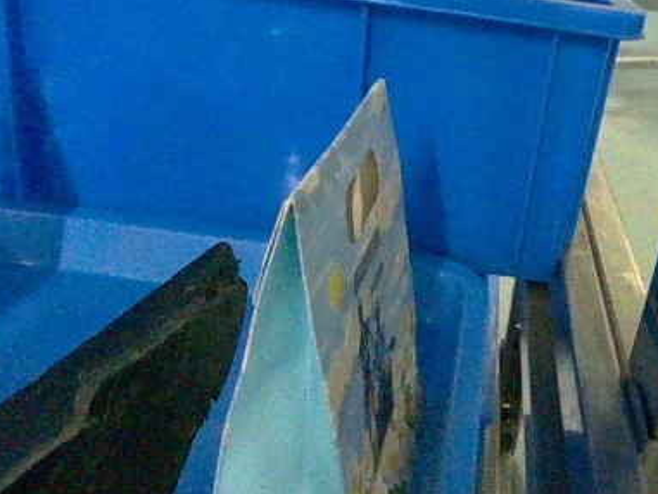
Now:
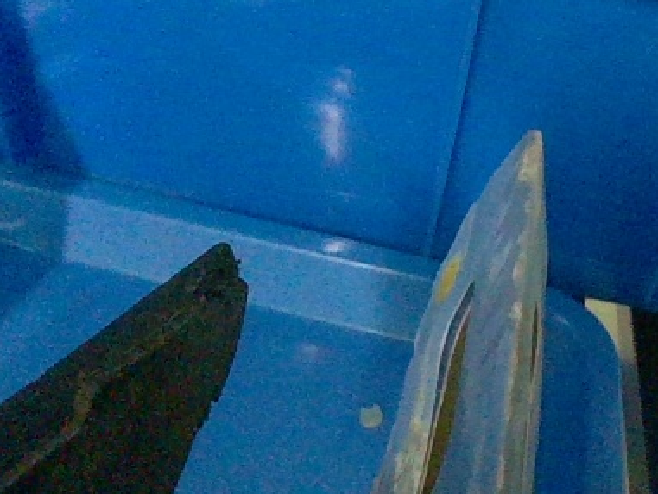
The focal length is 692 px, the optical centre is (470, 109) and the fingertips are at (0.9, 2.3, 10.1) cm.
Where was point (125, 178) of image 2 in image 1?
[111, 203]
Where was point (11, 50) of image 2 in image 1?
[30, 114]
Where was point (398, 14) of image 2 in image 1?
[310, 54]
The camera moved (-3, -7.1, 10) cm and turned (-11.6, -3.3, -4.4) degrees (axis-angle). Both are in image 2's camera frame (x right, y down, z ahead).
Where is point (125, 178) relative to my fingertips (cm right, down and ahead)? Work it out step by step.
Same point in image 1: (111, 203)
Lens distortion: small
Without the rotation = (111, 203) rotated by (11.6, 3.3, 4.4) degrees = (161, 36)
Parallax in y = 36 − 178 = -142 px
Pixels from centre = 36 − 109 = -73 px
Depth = (focal length × move down − pixels from centre × move ahead) ÷ parallax = (692 × (-7.1) − (-73) × 10) ÷ (-142) = (-4913.2 − (-730)) ÷ (-142) = -4183.2 ÷ (-142) = 29.5 cm
Right of the camera ≈ -14.9 cm
Down from the camera ≈ 3.0 cm
From the fingertips = (right, down, depth) − fingertips = (-14.9, 3.0, 29.5) − (0.9, 2.3, 10.1) = (-15.8, 0.7, 19.4) cm
Between the fingers? no
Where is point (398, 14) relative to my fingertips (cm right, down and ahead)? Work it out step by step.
Same point in image 1: (310, 54)
Lens distortion: small
Without the rotation = (310, 54) rotated by (11.6, 3.3, 4.4) degrees = (356, -101)
Parallax in y = -101 − 14 = -115 px
Pixels from centre = -101 − 109 = -210 px
Depth = (focal length × move down − pixels from centre × move ahead) ÷ parallax = (692 × (-7.1) − (-210) × 10) ÷ (-115) = (-4913.2 − (-2100)) ÷ (-115) = -2813.2 ÷ (-115) = 24.5 cm
Right of the camera = (x − centre x) × depth ÷ focal length = (398 − 470) × 24.5 ÷ 692 = -2.5 cm
Down from the camera = (y − centre y) × depth ÷ focal length = (14 − 109) × 24.5 ÷ 692 = -3.4 cm
From the fingertips = (right, down, depth) − fingertips = (-2.5, -3.4, 24.5) − (0.9, 2.3, 10.1) = (-3.4, -5.7, 14.4) cm
Between the fingers? no
